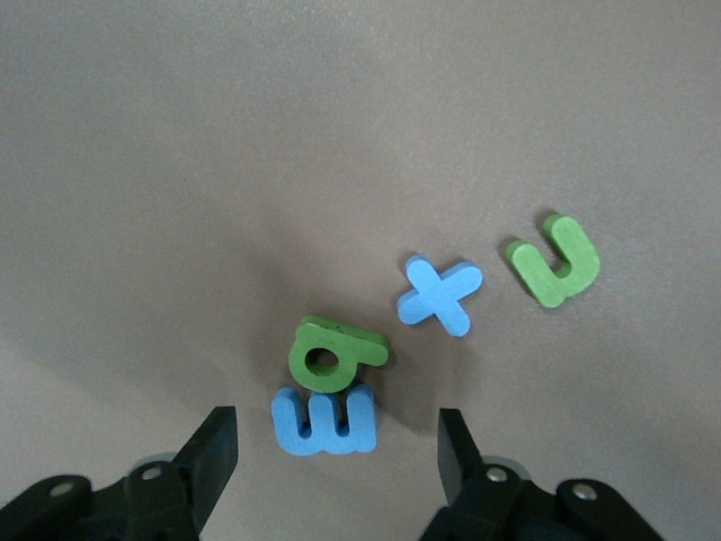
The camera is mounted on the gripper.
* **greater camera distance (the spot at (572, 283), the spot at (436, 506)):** The spot at (436, 506).
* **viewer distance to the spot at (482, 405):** 15.7 cm.
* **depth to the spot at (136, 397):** 16.3 cm.
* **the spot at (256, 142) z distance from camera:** 14.0 cm.
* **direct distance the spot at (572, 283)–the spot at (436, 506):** 9.9 cm.
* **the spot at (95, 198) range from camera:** 14.7 cm.
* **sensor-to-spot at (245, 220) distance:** 14.6 cm.
